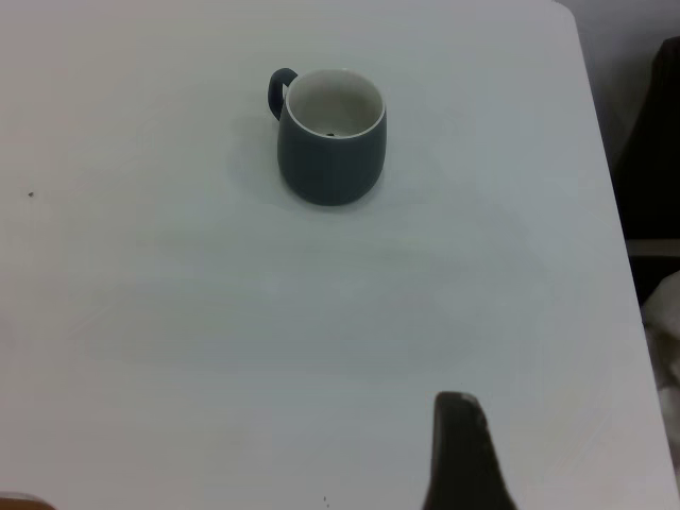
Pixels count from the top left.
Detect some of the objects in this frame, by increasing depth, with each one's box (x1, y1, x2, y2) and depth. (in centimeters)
1. dark gray mug: [268, 68, 387, 205]; 53.9 cm
2. black chair: [613, 37, 680, 304]; 82.1 cm

